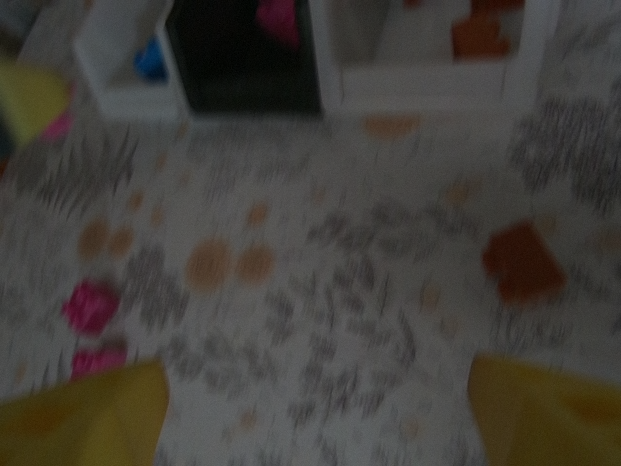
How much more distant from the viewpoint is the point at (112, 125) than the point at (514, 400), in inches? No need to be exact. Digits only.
13
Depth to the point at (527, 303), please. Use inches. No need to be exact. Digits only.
7
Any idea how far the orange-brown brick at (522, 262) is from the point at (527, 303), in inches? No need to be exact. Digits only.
1
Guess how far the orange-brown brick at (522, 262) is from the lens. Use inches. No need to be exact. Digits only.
7
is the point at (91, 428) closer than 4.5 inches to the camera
Yes.
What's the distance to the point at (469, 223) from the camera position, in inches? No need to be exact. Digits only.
8
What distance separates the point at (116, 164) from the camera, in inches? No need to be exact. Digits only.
15
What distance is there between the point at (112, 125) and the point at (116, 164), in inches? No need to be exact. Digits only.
2
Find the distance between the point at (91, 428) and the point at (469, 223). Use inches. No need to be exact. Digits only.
8
